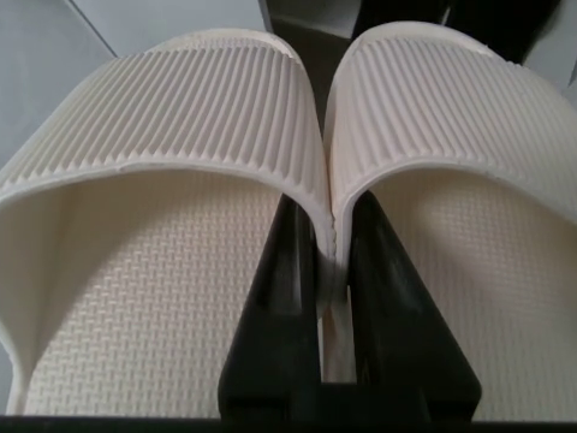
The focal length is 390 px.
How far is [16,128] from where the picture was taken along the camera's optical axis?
96.2cm

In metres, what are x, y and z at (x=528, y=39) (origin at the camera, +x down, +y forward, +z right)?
(-0.181, 0.391, 0.244)

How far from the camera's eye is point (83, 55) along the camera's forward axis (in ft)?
3.263

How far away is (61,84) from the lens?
3.200 feet

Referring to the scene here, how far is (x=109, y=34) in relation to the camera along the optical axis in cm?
52.4

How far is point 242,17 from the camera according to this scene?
1.262ft

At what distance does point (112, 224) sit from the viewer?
136 mm

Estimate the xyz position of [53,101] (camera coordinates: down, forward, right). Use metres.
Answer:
(-0.279, 0.966, -0.570)

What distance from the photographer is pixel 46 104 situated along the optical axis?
0.967 m

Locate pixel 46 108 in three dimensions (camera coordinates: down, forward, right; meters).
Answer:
(-0.261, 0.963, -0.586)

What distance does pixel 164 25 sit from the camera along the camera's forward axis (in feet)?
1.487

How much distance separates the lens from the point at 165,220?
0.458ft

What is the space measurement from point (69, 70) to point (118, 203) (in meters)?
1.042
